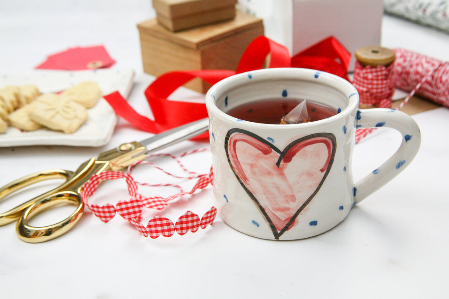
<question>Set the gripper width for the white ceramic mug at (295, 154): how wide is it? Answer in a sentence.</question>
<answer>The white ceramic mug at (295, 154) is roughly 10.1 centimeters across.</answer>
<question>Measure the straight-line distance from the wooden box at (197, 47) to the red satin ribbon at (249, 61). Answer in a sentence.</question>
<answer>The direct distance between the wooden box at (197, 47) and the red satin ribbon at (249, 61) works out to 4.7 centimeters.</answer>
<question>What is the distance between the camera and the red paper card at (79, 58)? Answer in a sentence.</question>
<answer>The depth of the red paper card at (79, 58) is 67.3 centimeters.</answer>
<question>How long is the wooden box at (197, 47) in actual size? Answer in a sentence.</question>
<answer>Based on the photo, the length of the wooden box at (197, 47) is estimated at 11.1 centimeters.</answer>
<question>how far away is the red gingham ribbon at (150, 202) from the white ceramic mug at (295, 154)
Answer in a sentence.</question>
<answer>The distance from the white ceramic mug at (295, 154) to the red gingham ribbon at (150, 202) is 10.9 centimeters.</answer>
